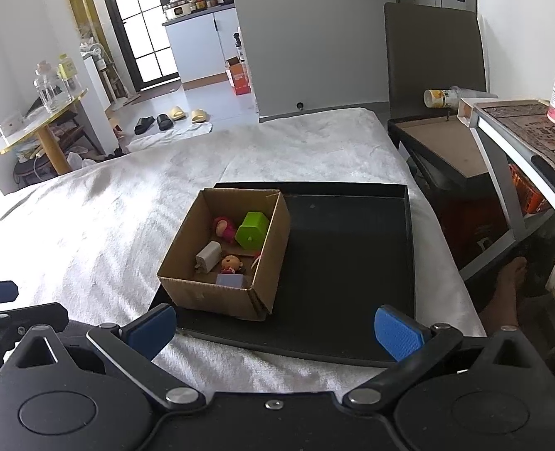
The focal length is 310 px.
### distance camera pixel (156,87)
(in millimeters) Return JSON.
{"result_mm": 3380}

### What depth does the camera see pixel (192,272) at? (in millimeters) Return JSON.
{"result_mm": 482}

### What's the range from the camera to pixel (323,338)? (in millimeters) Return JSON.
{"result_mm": 383}

